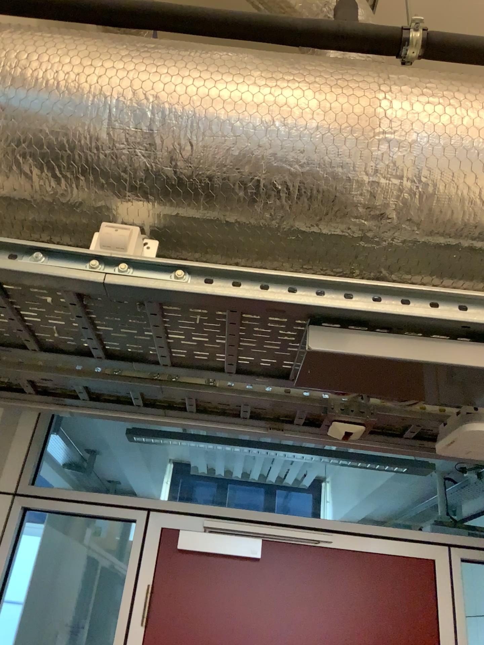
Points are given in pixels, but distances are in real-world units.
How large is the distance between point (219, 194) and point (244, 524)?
49.1 inches

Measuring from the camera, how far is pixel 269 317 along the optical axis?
102 centimetres

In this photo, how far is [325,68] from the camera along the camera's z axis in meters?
1.07

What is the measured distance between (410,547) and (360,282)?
1.27 m

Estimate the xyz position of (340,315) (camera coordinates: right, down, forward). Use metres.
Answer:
(0.17, 0.00, 0.95)

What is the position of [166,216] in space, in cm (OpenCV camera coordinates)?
(-15, -20, 106)

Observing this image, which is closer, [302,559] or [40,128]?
[40,128]

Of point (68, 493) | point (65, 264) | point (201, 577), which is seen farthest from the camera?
point (68, 493)

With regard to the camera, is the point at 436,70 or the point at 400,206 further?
the point at 436,70

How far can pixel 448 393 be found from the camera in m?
1.01

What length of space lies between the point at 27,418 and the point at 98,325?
101 centimetres

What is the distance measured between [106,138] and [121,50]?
0.67 ft

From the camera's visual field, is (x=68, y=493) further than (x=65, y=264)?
Yes

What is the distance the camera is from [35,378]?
141 centimetres

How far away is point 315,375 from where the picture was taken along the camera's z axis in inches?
40.4

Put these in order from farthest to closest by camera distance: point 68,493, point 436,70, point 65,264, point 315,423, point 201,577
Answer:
point 68,493, point 201,577, point 315,423, point 436,70, point 65,264

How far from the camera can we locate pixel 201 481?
2352 mm

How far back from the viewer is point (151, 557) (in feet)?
5.90

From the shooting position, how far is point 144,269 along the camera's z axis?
3.12 ft

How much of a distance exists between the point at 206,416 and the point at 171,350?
0.41 meters

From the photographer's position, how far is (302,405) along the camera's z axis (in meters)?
1.33

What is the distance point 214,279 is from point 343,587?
1325 mm

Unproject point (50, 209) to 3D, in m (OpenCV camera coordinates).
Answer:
(-0.37, -0.21, 1.04)
